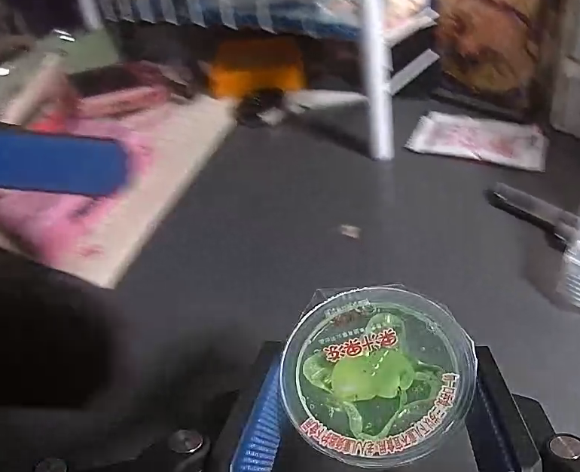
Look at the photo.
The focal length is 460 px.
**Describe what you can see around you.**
A round, clear-lidded cup with something green inside sits at my gripper, above a dark grey surface. Beyond it are a white post, a flat white packet with reddish markings, an orange object and some pink items on a pale surface. Much of the background is blurry.

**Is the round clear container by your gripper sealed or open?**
Sealed

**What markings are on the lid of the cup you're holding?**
The clear lid has red printed characters outlined in white.

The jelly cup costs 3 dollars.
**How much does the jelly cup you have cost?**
3 dollars

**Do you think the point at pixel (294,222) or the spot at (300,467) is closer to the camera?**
the spot at (300,467)

